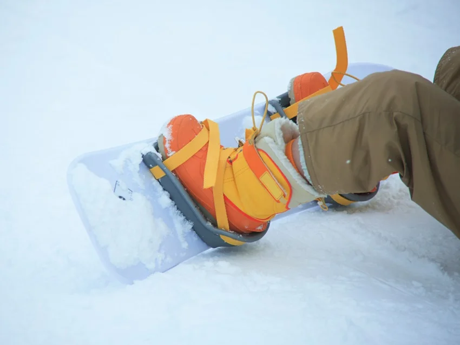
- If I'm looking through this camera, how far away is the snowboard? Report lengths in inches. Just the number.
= 42
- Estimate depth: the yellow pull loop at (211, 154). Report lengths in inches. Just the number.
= 41
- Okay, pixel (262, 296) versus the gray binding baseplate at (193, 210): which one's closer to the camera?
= pixel (262, 296)
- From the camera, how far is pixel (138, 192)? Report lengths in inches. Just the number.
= 42
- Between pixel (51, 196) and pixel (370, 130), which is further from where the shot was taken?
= pixel (51, 196)
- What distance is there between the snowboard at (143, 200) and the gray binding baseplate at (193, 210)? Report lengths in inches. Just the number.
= 4
